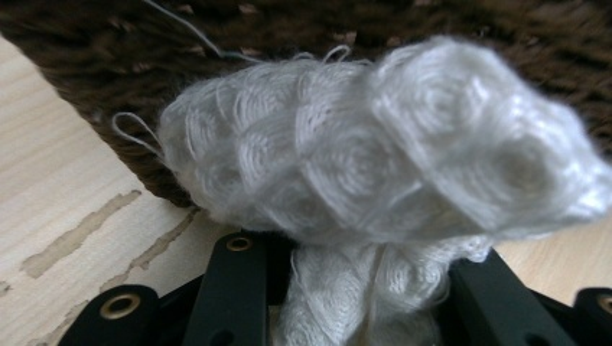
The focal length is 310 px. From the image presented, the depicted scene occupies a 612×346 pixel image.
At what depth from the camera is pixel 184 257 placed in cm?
11.9

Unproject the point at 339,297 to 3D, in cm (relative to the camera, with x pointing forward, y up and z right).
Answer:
(6.8, -2.7, 0.8)

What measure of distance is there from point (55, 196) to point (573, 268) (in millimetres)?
225

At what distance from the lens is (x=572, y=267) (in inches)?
5.63

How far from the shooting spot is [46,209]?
11.9 cm

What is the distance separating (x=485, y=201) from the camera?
0.156 ft

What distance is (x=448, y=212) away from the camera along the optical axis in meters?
0.050

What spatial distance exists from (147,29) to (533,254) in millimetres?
172

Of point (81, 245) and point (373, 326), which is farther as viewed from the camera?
point (81, 245)

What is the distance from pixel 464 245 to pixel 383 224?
0.024 meters

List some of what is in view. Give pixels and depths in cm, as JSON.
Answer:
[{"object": "white cloth", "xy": [376, 180], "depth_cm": 5.1}]

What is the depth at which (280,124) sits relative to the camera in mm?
54

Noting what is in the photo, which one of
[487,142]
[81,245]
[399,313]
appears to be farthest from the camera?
[81,245]

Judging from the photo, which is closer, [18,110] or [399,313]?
[399,313]

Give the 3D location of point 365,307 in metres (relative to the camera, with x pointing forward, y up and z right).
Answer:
(0.068, -0.030, 0.013)

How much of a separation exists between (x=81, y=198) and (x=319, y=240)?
10.9 cm

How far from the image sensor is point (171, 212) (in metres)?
0.125

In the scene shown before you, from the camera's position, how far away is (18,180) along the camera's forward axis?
0.398 ft
